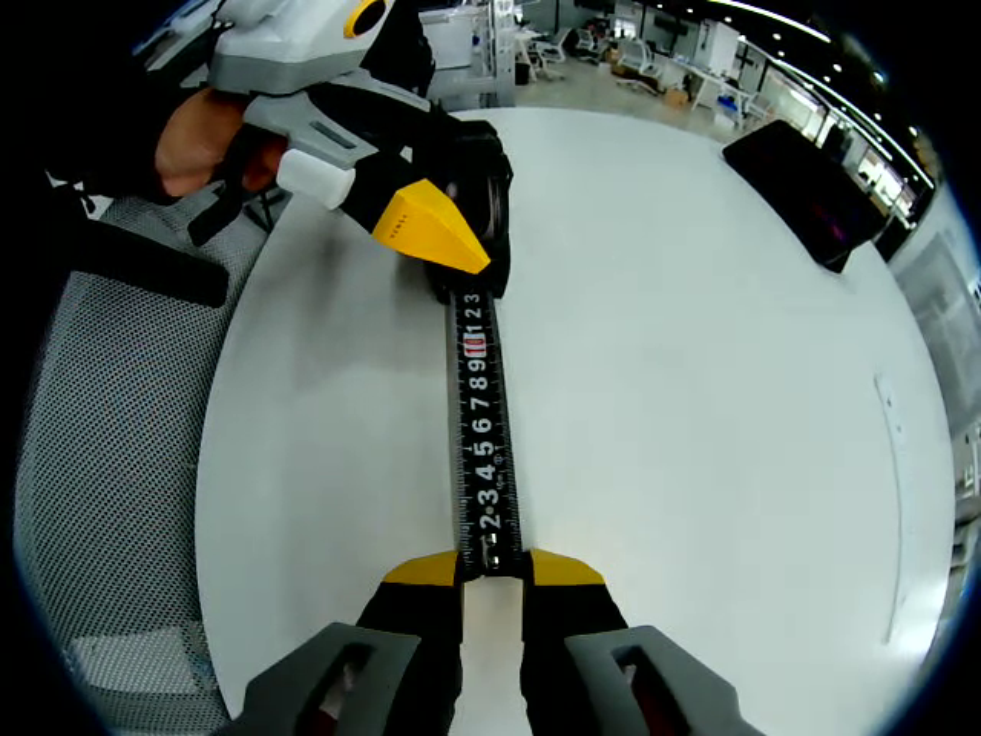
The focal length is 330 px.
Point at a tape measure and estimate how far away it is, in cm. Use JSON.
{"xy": [488, 532], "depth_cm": 11.0}
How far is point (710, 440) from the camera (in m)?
0.138
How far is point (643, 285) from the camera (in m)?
0.175
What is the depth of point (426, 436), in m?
0.145
